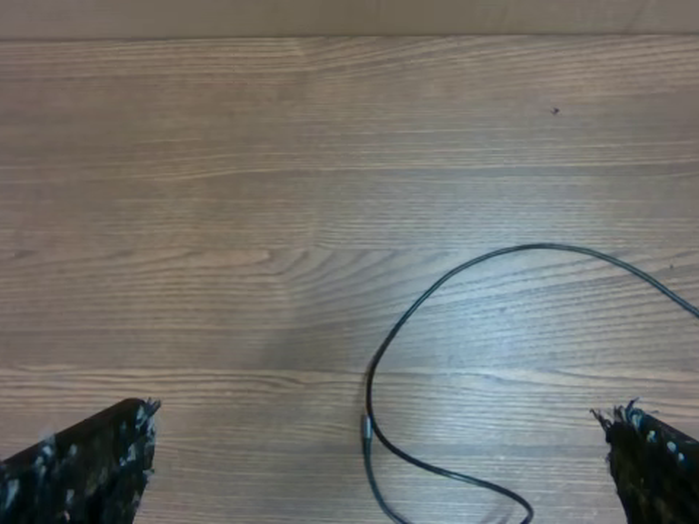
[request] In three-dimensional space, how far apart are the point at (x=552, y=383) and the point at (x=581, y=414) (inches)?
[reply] about 1.6 in
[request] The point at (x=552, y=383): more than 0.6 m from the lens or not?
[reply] no
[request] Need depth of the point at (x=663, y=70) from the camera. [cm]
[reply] about 50.3 cm
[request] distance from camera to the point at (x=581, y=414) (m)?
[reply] about 0.440 m
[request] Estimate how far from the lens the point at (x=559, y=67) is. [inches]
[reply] about 20.3 in
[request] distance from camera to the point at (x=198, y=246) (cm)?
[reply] about 51.6 cm
